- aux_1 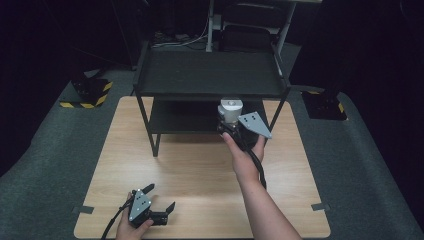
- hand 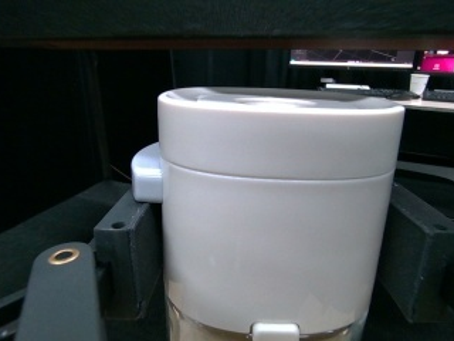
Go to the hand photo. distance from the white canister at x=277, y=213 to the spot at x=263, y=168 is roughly 1 cm
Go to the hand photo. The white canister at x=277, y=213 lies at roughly 6 cm from the camera.
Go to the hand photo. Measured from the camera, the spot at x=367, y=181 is 6 cm away.
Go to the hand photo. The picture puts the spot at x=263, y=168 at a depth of 6 cm.
